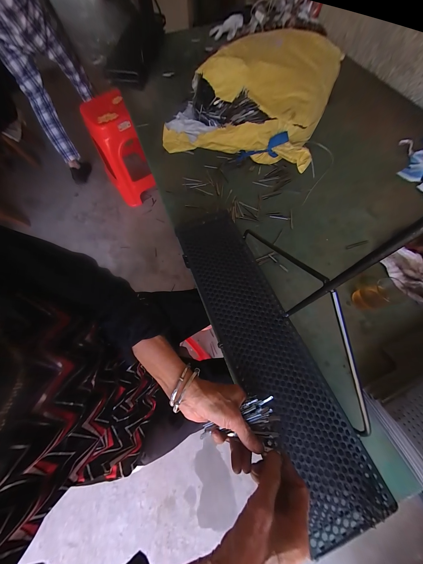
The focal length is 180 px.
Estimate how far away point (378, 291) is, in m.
0.389
